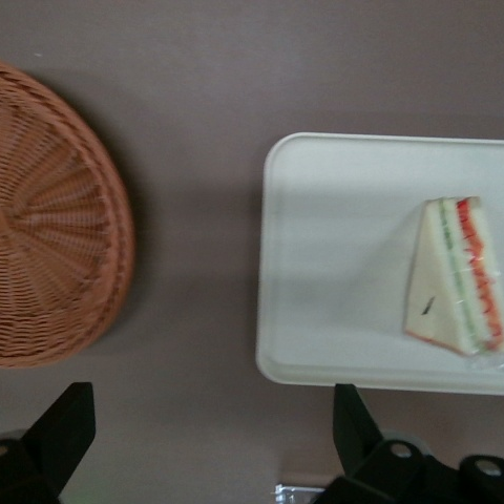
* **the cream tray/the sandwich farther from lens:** The cream tray
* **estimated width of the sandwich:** 85 millimeters
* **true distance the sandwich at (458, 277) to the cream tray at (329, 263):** 118 millimeters
